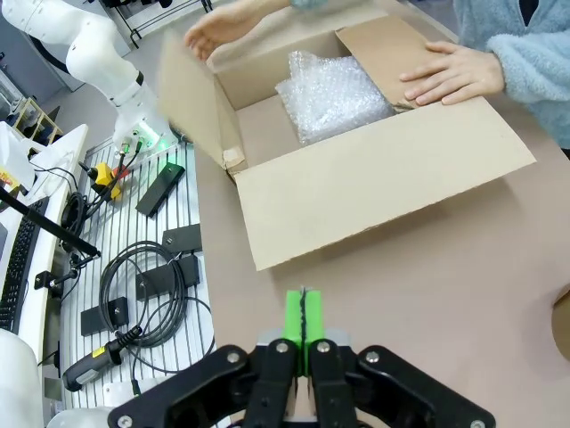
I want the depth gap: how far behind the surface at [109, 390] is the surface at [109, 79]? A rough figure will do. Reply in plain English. The difference in camera distance, the surface at [109, 79] minus the surface at [109, 390], is 11 centimeters.
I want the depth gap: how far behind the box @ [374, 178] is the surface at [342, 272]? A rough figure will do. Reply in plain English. The difference in camera distance, the surface at [342, 272] minus the box @ [374, 178], is 7 centimeters.
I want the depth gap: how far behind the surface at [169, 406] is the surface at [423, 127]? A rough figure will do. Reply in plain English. The difference in camera distance, the surface at [423, 127] minus the surface at [169, 406], is 26 centimeters.
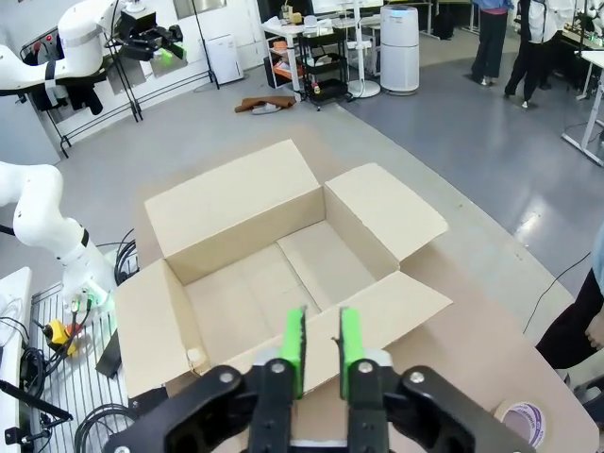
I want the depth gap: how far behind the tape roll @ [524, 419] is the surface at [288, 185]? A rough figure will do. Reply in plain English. The difference in camera distance, the surface at [288, 185] minus the tape roll @ [524, 419], is 31 centimeters.
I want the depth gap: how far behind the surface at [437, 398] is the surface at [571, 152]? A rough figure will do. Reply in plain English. The difference in camera distance, the surface at [571, 152] minus the surface at [437, 398], is 211 centimeters.
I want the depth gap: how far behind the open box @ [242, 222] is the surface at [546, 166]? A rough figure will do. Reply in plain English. The difference in camera distance, the surface at [546, 166] minus the open box @ [242, 222], is 146 centimeters.
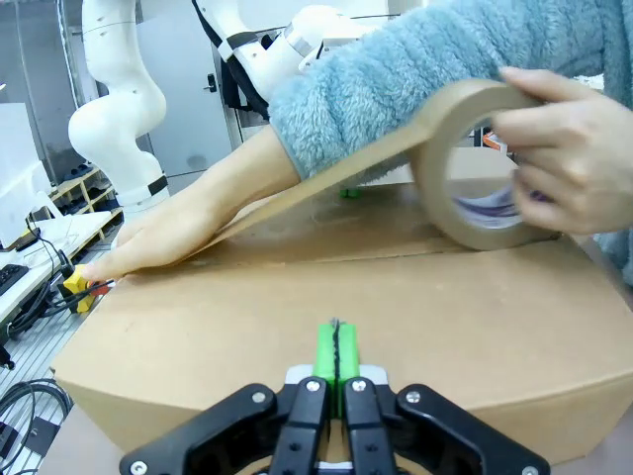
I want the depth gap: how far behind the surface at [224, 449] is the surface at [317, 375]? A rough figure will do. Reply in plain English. The difference in camera distance, the surface at [317, 375] minus the surface at [224, 449], is 3 centimeters.
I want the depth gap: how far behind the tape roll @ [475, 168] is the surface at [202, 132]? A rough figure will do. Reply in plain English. The difference in camera distance, the surface at [202, 132] minus the tape roll @ [475, 168], is 317 centimeters.
